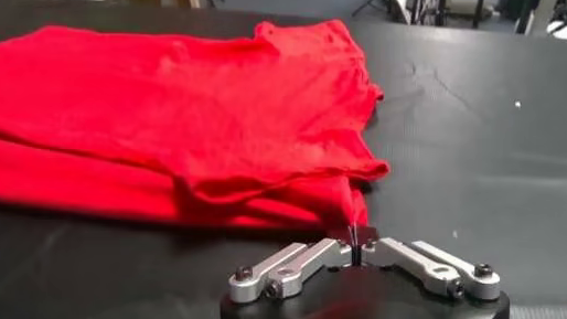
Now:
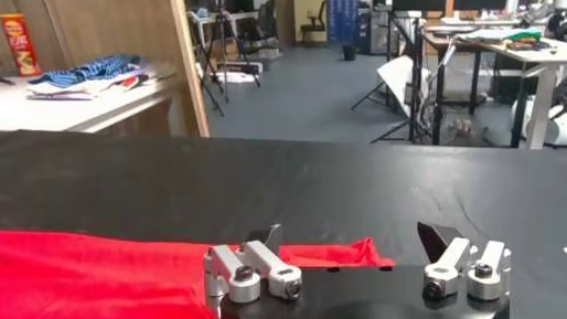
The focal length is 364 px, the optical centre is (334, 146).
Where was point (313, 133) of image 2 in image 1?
hidden
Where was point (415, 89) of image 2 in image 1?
out of view
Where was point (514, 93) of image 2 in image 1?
[520, 7]
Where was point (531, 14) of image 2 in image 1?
out of view
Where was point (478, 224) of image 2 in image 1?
[444, 84]
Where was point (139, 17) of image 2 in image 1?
out of view
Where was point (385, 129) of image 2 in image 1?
hidden
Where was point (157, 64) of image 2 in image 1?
out of view
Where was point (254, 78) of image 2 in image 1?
out of view
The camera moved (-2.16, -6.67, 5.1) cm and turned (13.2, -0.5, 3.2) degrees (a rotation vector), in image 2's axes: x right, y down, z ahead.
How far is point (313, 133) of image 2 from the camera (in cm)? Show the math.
Match in image 1: hidden, so can't triangulate
Estimated depth ≈ 293.8 cm
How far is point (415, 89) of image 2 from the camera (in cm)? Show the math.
Match in image 1: out of view, so can't triangulate
Estimated depth ≈ 225.9 cm
